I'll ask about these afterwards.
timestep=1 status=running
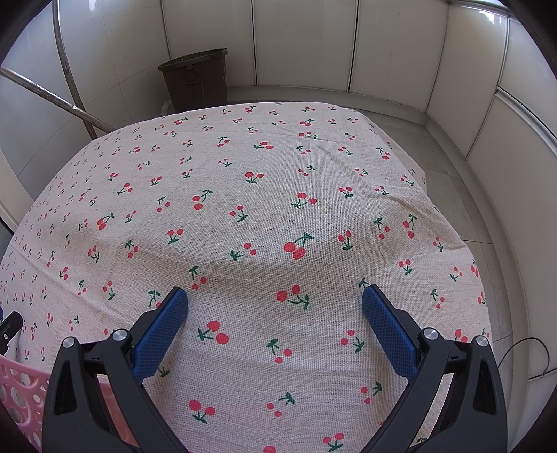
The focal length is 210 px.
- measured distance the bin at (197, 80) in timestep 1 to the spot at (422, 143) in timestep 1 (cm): 112.6
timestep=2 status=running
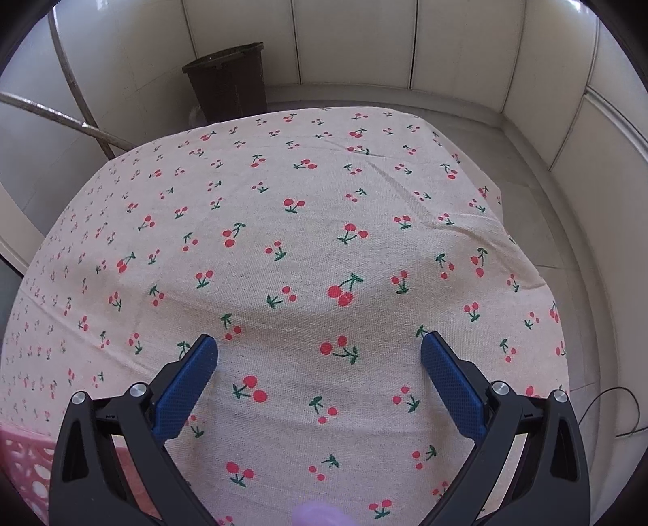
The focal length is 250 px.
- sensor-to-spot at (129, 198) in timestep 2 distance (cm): 18.7
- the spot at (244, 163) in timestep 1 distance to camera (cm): 18.6
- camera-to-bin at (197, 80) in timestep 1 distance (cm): 68.1
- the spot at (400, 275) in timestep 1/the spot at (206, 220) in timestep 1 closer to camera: spot at (400, 275) in timestep 1
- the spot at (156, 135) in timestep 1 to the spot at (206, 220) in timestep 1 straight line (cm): 19.4
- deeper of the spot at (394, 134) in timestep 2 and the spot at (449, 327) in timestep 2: spot at (394, 134) in timestep 2
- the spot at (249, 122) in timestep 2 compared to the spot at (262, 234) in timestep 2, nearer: spot at (262, 234) in timestep 2
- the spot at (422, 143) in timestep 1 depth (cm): 85.8
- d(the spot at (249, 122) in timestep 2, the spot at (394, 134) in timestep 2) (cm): 15.8
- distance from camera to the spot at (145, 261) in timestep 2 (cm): 14.7
